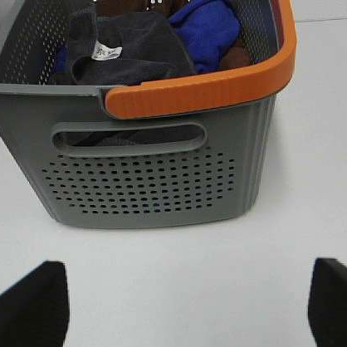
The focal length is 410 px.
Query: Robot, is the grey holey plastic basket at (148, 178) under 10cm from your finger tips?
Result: nope
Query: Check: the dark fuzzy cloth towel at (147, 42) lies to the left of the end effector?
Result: yep
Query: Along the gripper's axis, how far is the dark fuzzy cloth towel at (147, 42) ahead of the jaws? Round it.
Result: 43cm
